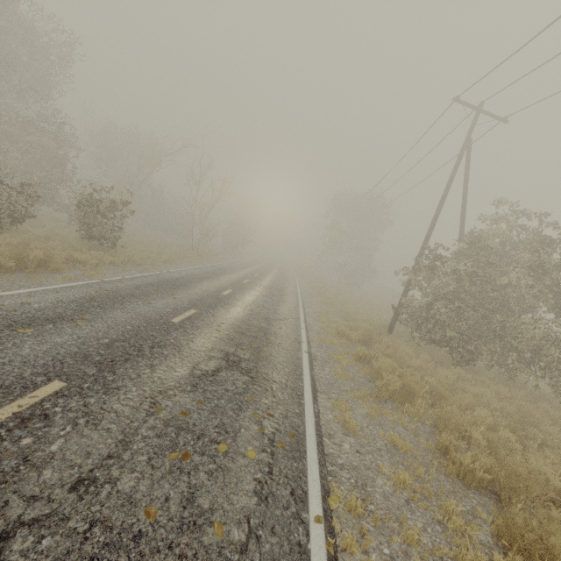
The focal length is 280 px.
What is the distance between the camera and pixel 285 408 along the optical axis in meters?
4.96

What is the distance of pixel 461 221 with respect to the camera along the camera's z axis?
1424 cm

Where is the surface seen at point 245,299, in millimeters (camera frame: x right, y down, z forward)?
(-1556, 847, 12602)

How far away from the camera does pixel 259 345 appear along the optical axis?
753 centimetres

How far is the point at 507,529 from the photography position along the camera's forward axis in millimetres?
3535

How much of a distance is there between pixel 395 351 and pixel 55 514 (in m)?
9.64

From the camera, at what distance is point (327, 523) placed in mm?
3078

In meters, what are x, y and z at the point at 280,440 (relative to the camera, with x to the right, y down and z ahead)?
(0.01, 2.34, 4.11)

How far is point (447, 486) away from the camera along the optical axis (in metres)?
4.44

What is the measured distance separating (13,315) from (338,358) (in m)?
7.89

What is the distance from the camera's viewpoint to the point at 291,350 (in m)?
8.02

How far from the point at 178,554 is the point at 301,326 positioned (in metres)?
8.91

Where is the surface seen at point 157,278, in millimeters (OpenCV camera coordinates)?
(-5334, -95, 12148)

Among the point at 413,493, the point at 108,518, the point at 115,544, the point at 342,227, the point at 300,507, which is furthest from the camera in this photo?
the point at 342,227

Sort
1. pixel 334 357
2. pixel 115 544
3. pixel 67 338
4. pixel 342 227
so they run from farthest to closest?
pixel 342 227 > pixel 334 357 > pixel 67 338 > pixel 115 544

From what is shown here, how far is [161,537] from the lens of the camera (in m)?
2.39

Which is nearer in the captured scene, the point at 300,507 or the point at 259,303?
the point at 300,507

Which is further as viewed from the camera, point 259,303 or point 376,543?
point 259,303

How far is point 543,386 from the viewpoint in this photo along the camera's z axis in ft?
38.7

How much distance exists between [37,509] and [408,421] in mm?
6334

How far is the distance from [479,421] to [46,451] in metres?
8.29

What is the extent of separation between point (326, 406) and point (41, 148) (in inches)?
953
